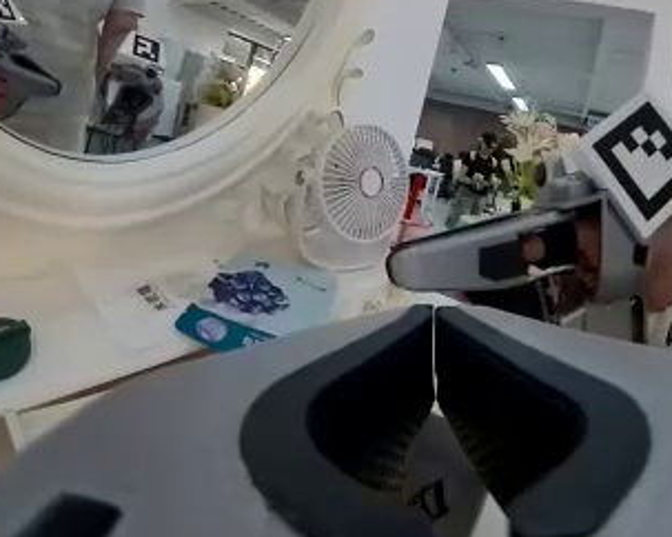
**Judging by depth only, is the spot at (x=533, y=218) nearer to the viewer than the spot at (x=196, y=174)?**
Yes.

**Estimate the camera's range to the spot at (x=593, y=285). Give it in cm. Just the number.**
15.1

**How far off is the spot at (x=291, y=249) from whoever took this picture? Give it in cm. Just the number.**
42.6

**As seen in the photo, which lies farther from the camera: the spot at (x=626, y=287) or the spot at (x=588, y=43)?**
spot at (x=588, y=43)

**depth of the spot at (x=265, y=287)
Give it in cm. Just the number.**
36.2

